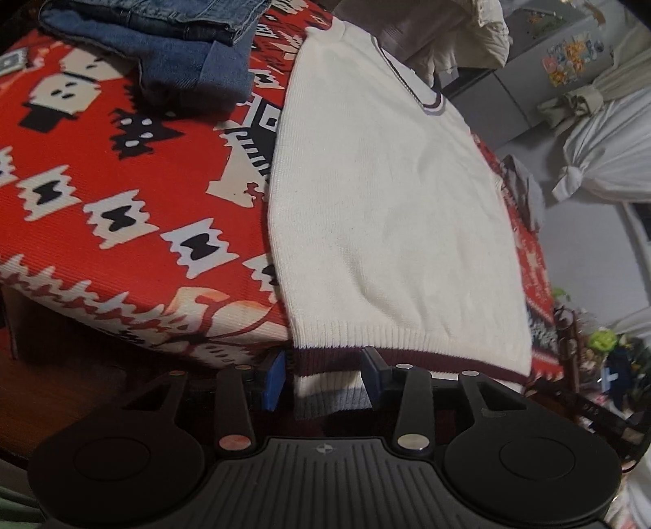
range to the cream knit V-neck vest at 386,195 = 24 centimetres
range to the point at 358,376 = 17 centimetres
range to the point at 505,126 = 145 centimetres
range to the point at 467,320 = 26 centimetres
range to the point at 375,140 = 26 centimetres
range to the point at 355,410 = 17 centimetres
